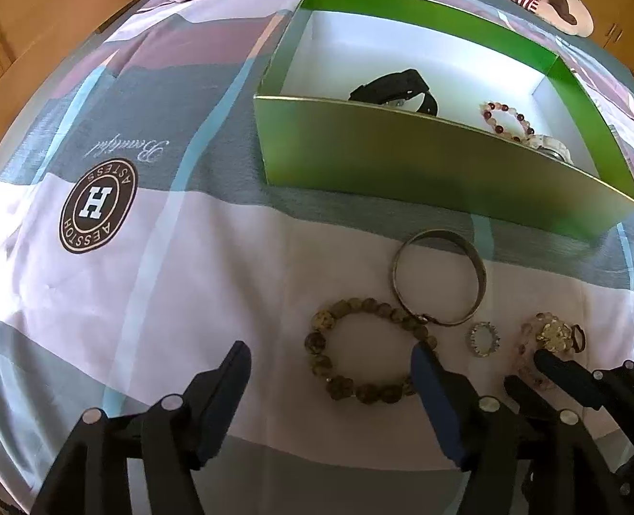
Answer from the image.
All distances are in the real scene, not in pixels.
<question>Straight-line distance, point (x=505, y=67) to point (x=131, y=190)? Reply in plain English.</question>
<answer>About 0.384 m, straight-line.</answer>
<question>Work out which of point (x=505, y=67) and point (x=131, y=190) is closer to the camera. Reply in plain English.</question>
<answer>Point (x=131, y=190) is closest.</answer>
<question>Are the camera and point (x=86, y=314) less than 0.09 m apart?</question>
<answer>no</answer>
